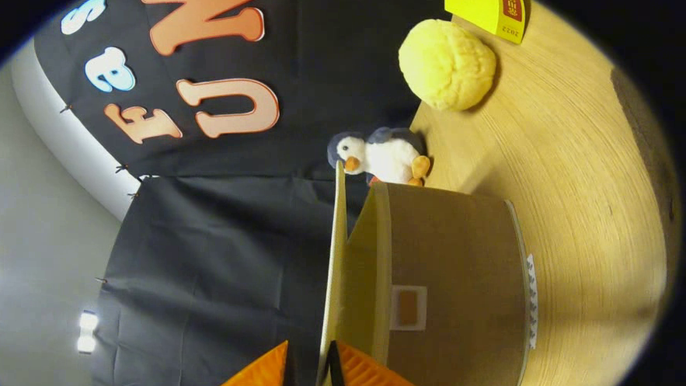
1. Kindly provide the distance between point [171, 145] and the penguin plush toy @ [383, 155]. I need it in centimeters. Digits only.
88.0
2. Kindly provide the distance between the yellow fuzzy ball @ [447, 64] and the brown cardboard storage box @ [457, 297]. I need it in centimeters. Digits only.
30.0
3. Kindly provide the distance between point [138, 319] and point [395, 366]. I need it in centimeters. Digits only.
121.4
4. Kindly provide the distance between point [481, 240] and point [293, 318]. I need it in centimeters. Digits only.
78.4
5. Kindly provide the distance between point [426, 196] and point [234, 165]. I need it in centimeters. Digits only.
94.2
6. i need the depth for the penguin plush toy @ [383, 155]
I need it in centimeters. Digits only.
51.2
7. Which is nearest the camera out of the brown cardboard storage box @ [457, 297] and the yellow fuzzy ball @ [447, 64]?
brown cardboard storage box
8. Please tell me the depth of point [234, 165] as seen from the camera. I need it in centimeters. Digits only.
100.3
